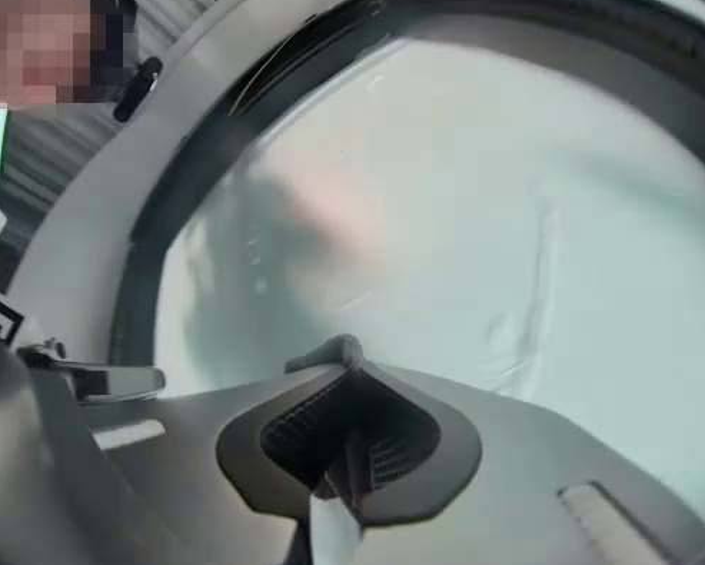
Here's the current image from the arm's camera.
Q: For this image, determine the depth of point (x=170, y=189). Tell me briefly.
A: Roughly 377 millimetres from the viewpoint.
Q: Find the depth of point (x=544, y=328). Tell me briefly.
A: 87 millimetres from the camera.
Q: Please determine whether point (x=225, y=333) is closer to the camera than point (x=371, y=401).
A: no
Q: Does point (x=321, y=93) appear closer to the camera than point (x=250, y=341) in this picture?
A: no
